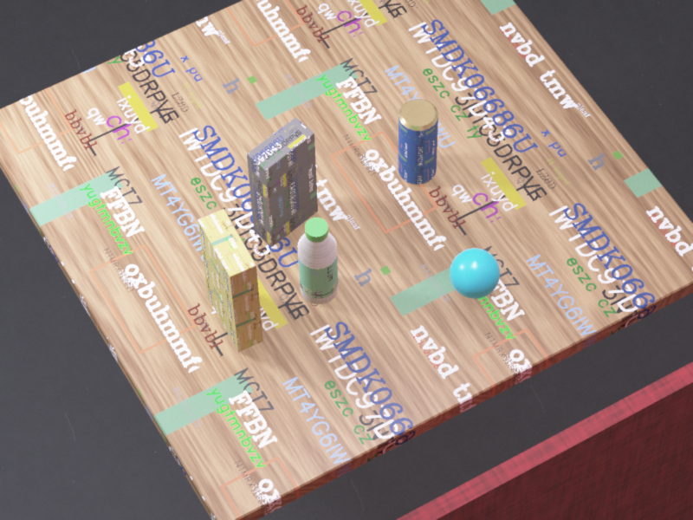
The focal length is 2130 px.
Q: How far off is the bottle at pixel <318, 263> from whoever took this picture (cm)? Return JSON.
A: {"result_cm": 275}
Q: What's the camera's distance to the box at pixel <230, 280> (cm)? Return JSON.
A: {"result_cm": 265}
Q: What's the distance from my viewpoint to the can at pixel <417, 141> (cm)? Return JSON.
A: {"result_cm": 285}
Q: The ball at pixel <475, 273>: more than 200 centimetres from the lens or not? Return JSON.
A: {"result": true}
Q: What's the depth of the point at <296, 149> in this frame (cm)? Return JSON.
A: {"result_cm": 276}
